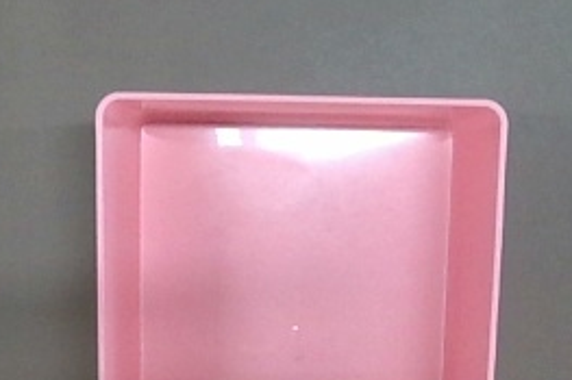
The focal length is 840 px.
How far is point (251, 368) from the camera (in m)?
0.612
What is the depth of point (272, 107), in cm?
51.8
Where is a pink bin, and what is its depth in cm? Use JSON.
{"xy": [299, 350], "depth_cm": 61.0}
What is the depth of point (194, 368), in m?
0.612
